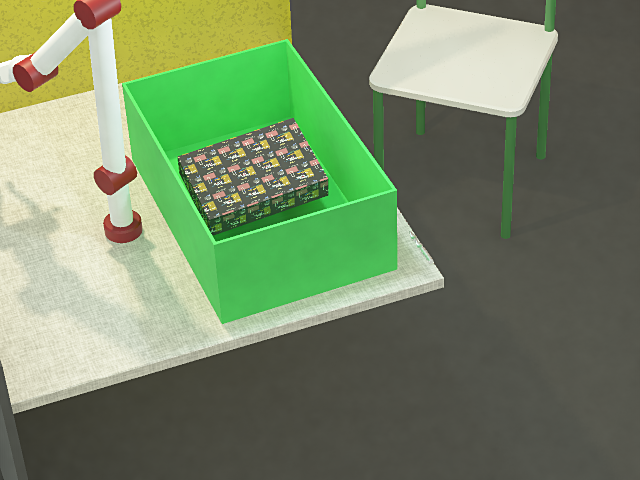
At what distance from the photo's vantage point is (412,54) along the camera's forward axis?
470.5cm

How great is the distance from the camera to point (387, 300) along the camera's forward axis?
11.688 feet

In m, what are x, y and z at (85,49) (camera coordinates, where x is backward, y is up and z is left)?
(-4.050, 0.457, 0.562)

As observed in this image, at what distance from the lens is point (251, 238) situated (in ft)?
11.10

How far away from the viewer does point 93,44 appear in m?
3.36

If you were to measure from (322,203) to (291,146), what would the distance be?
15.4cm

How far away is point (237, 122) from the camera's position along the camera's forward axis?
3965 millimetres

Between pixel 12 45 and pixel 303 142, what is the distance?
0.77 meters

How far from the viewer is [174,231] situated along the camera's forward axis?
369.0cm

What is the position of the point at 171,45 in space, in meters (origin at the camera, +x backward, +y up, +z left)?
(-4.134, 0.476, 0.363)

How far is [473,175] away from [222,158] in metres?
1.49

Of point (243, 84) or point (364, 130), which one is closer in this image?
point (243, 84)

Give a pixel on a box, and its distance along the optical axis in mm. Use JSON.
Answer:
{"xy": [252, 176], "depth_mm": 3663}

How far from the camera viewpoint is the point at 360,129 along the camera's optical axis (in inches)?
205.05

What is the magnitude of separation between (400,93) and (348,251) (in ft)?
3.84

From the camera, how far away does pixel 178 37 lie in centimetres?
412.7

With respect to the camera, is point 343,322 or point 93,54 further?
point 343,322
